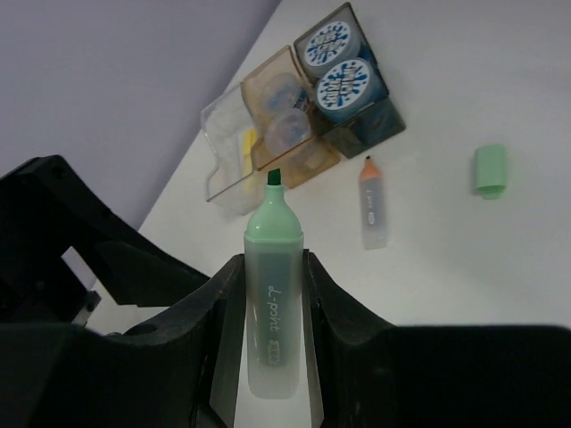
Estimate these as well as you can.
Which is the more faraway one, point column 477, row 81 or point column 457, row 275? -> point column 477, row 81
how far away is point column 266, row 411 from the camera in this shot
Measure in mm. A rough figure will do. Leave out the unit. -> 358
What's the z-distance of point column 338, row 154 from the camera (mm)? A rough figure will do. Leave out the unit. -> 406
